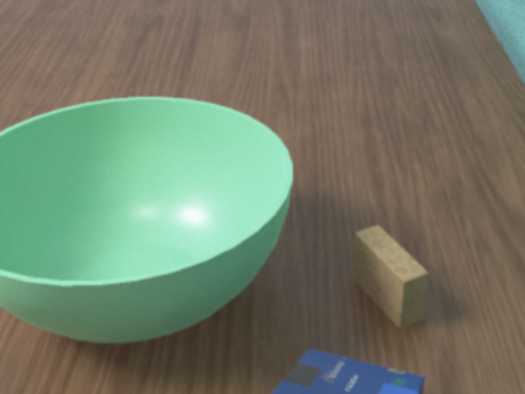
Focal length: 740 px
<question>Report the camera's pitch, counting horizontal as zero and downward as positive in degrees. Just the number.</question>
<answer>33</answer>
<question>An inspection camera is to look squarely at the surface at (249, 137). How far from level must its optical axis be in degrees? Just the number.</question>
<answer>7</answer>
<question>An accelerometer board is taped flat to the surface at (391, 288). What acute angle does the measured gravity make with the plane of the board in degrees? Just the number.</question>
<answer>0</answer>
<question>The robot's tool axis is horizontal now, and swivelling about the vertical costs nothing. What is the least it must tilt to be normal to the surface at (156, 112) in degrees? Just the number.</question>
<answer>7</answer>
